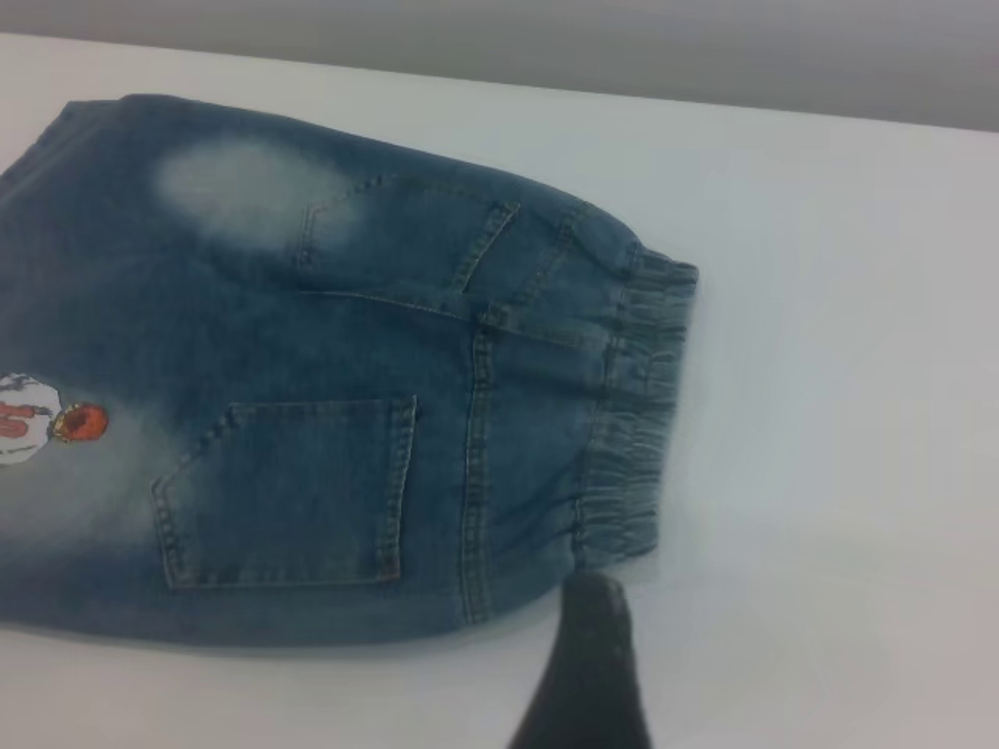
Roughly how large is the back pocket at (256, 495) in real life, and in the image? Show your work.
True size: about 13.2 cm
Edges: (155, 499), (403, 490)
Apparent size = sqrt((403 - 155)^2 + (499 - 490)^2) = 248 px
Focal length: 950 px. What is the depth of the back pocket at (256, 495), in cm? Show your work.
Depth = focal length * true size / apparent size = 950 * 13.2 / 248 = 50.6 cm
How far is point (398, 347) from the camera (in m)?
0.57
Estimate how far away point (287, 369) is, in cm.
56.7
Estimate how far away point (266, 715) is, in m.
0.44
